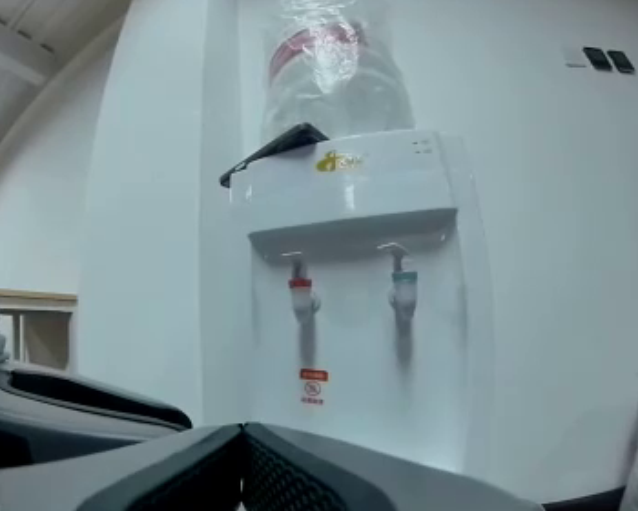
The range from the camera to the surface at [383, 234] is 32.1 cm.
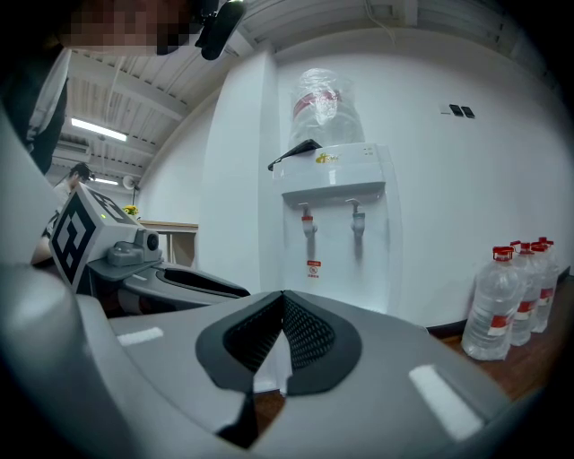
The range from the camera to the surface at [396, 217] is 23.4 cm.
